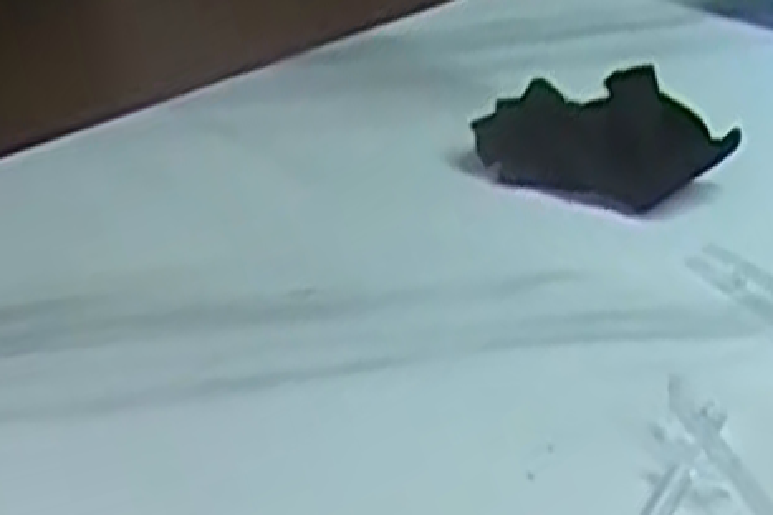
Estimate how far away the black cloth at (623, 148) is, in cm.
74.8
